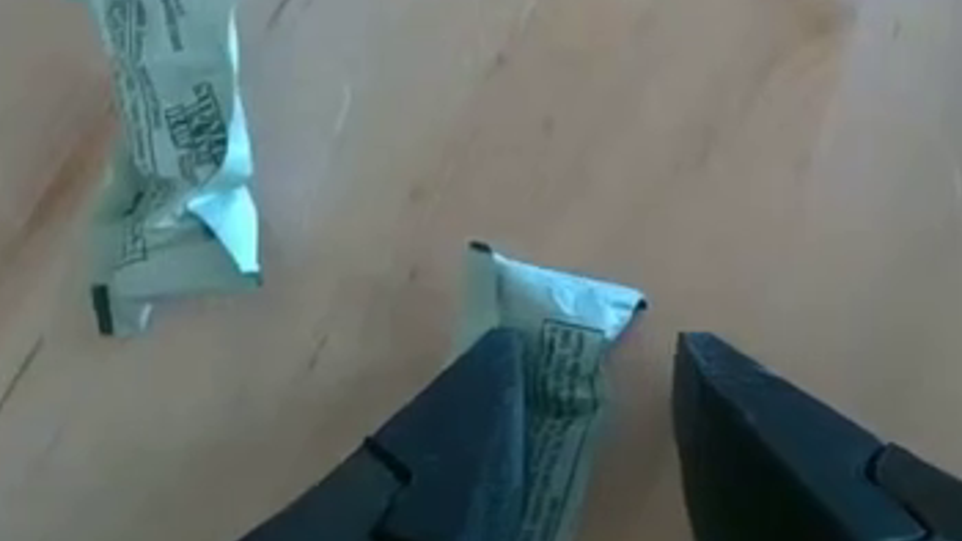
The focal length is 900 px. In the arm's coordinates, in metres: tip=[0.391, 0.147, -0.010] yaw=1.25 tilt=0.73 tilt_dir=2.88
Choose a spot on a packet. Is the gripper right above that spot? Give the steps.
Packet: pixel (545, 333)
Where the gripper would land: (623, 381)
Error right in the picture ≈ -0.009 m
Error up in the picture ≈ 0.003 m
Picture right, in the arm's axes = (cos(yaw), sin(yaw)) = (cos(1.25), sin(1.25)) = (0.315, 0.949)
Picture up, in the arm's axes = (-sin(yaw), cos(yaw)) = (-0.949, 0.315)
Move = error right × picture right + error up × picture up = -0.009 × (0.315, 0.949) + 0.003 × (-0.949, 0.315) = (-0.006, -0.008) m
Target = tip + move = (0.391, 0.147) + (-0.006, -0.008) = (0.385, 0.139) m
Distance to move = √((-0.006)² + (-0.008)²) = 0.010 m
Lined up (within 0.02 m)? 0.010 < 0.02, so yes
